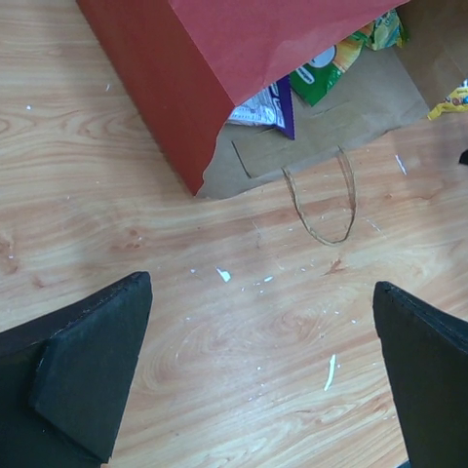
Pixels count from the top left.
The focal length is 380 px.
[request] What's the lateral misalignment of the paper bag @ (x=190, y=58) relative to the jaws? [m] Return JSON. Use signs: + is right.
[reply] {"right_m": -0.041}
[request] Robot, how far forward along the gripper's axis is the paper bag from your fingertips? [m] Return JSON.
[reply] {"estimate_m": 0.125}
